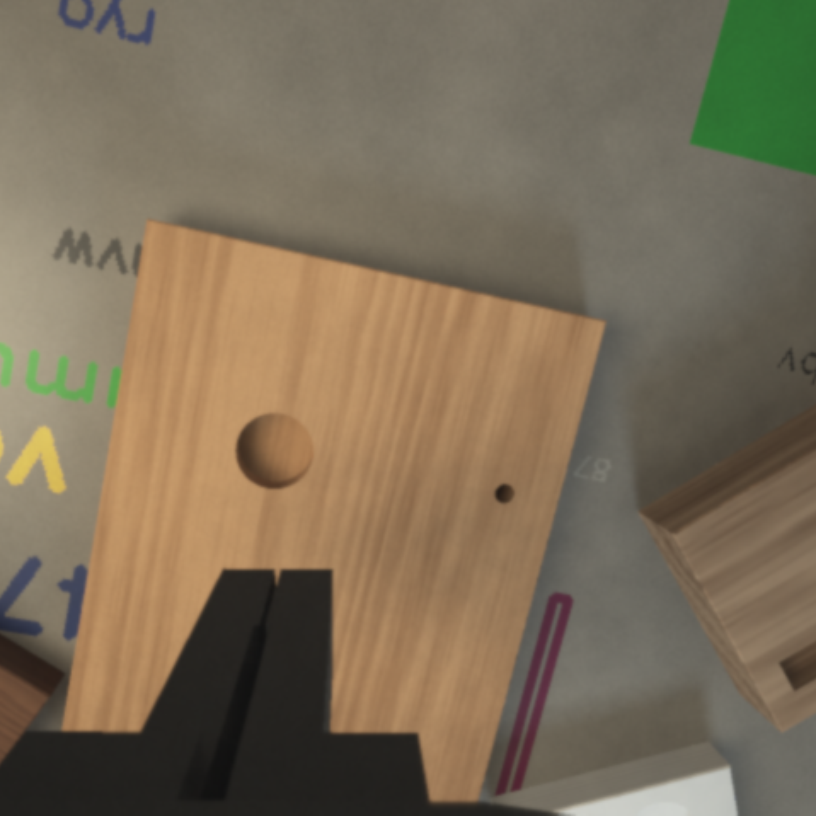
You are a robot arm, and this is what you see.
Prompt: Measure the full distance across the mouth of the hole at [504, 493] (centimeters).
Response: about 0.5 cm

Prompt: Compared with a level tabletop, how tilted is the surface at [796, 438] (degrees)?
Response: about 90°

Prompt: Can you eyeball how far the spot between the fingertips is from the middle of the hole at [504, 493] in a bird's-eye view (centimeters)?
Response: about 6.0 cm

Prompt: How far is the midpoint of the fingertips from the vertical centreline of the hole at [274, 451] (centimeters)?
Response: about 2.7 cm

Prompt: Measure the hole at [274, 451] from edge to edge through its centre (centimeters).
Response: about 2.0 cm

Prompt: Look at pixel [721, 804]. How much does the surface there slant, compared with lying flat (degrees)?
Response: about 0°

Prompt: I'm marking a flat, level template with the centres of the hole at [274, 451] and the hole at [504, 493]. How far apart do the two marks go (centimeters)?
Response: about 6.2 cm

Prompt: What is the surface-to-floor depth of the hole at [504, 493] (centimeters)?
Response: about 1.0 cm

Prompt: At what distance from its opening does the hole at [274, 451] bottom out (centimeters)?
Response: about 0.8 cm

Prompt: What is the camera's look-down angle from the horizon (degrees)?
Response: about 78°

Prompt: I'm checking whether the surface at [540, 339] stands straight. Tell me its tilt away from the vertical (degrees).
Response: about 90°

